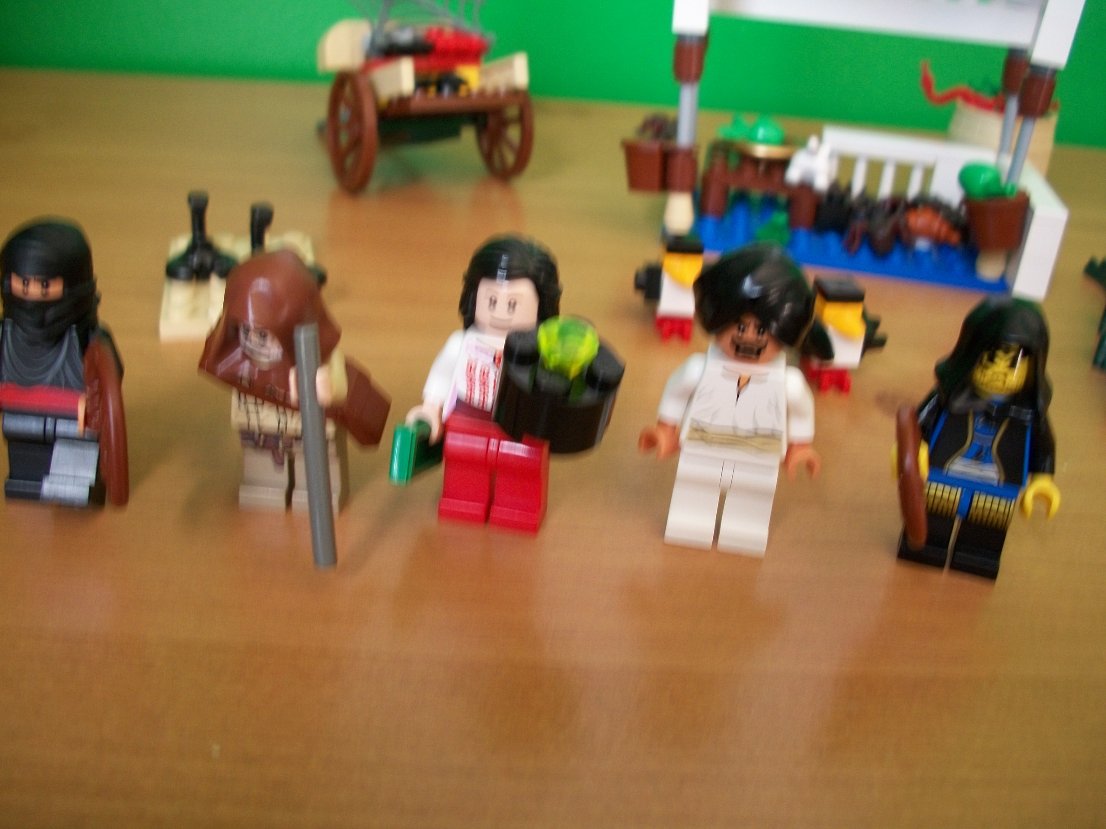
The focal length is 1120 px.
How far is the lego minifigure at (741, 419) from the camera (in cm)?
16.8
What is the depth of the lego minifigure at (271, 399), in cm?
16.5
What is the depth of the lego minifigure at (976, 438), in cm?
16.9
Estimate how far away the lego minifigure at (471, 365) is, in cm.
16.8
